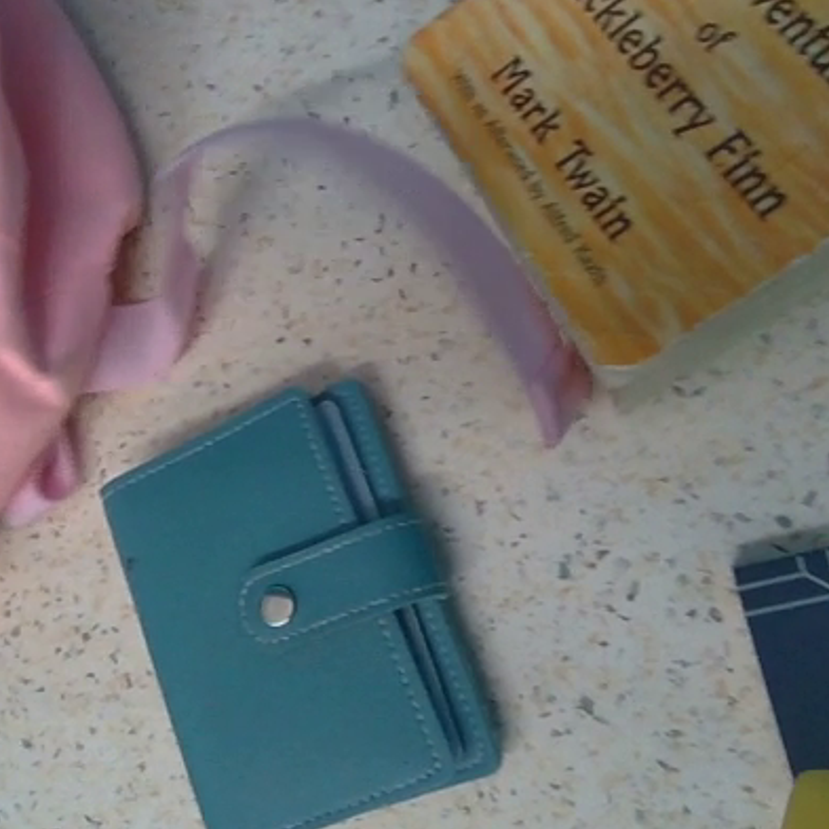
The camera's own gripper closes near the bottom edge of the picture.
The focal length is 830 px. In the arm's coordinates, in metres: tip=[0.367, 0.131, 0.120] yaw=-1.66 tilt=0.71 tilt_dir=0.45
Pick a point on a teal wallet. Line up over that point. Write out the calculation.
Teal wallet: pixel (304, 617)
Going straight down, the gripper lands at: (559, 714)
Error right in the image ≈ -0.057 m
Error up in the image ≈ 0.023 m
Image right, in the arm's axes = (cos(yaw), sin(yaw)) = (cos(-1.66), sin(-1.66)) = (-0.089, -0.996)
Image up, in the arm's axes = (-sin(yaw), cos(yaw)) = (0.996, -0.089)
Move = error right * image right + error up * image up = -0.057 * (-0.089, -0.996) + 0.023 * (0.996, -0.089) = (0.028, 0.055) m
New position = tip + move = (0.367, 0.131) + (0.028, 0.055) = (0.395, 0.186) m
Distance to move = sqrt(0.028^2 + 0.055^2) = 0.062 m
Lined up to begin with (within 0.02 m)? 0.062 >= 0.02, so no
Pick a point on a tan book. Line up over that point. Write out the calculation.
Tan book: pixel (673, 163)
Going straight down, the gripper lands at: (559, 714)
Error right in the image ≈ 0.033 m
Error up in the image ≈ 0.113 m
Image right, in the arm's axes = (cos(yaw), sin(yaw)) = (cos(-1.66), sin(-1.66)) = (-0.089, -0.996)
Image up, in the arm's axes = (-sin(yaw), cos(yaw)) = (0.996, -0.089)
Move = error right * image right + error up * image up = 0.033 * (-0.089, -0.996) + 0.113 * (0.996, -0.089) = (0.110, -0.043) m
New position = tip + move = (0.367, 0.131) + (0.110, -0.043) = (0.477, 0.088) m
Distance to move = sqrt(0.110^2 + (-0.043)^2) = 0.118 m
Lined up to begin with (within 0.02 m)? 0.118 >= 0.02, so no
